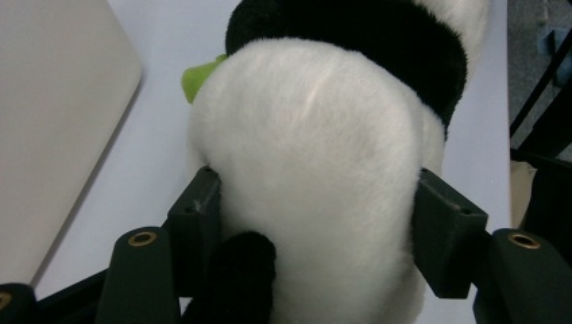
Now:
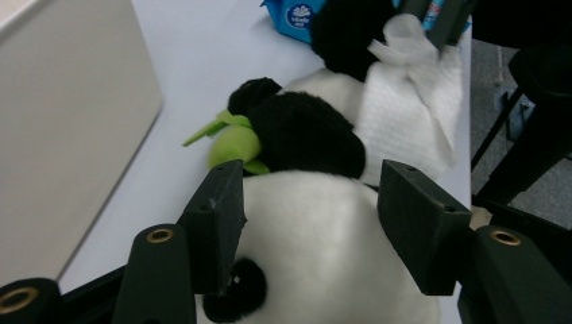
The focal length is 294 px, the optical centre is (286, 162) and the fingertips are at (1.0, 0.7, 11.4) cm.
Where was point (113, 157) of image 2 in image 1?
[88, 135]
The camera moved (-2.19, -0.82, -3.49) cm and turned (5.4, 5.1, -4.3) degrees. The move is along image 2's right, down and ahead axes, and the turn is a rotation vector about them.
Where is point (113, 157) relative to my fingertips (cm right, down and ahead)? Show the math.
Match in image 1: (88, 135)
Lens distortion: small
Corrected for the turn = (88, 135) rotated by (-5.4, -5.1, 4.3) degrees = (51, 145)
Parallax in x = 51 - 113 = -62 px
Pixels from centre = 51 - 286 = -235 px
Depth = (focal length × move right - pixels from centre × move ahead) / parallax = (294 × (-2.19) - (-235) × (-3.49)) / (-62) = (-643.86 - 820.15) / (-62) = -1464.01 / (-62) = 23.6 cm
Right of the camera = (x - centre x) × depth / focal length = (113 - 286) × 23.6 / 294 = -13.9 cm
Down from the camera = (y - centre y) × depth / focal length = (157 - 162) × 23.6 / 294 = -0.4 cm
From the fingertips = (right, down, depth) - fingertips = (-13.9, -0.4, 23.6) - (1.0, 0.7, 11.4) = (-14.9, -1.1, 12.2) cm
If I closed now, would that point be between the fingertips? no
